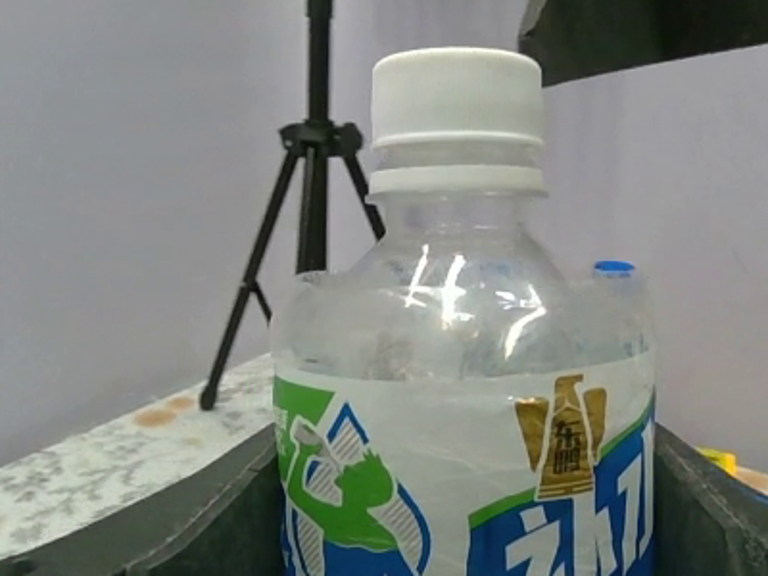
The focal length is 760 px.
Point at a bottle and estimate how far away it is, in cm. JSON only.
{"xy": [463, 394], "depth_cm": 10.3}
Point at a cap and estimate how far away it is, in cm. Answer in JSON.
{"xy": [459, 112], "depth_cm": 11.7}
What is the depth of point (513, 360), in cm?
10.4
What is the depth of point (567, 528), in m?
0.109
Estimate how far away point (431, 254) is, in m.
0.119
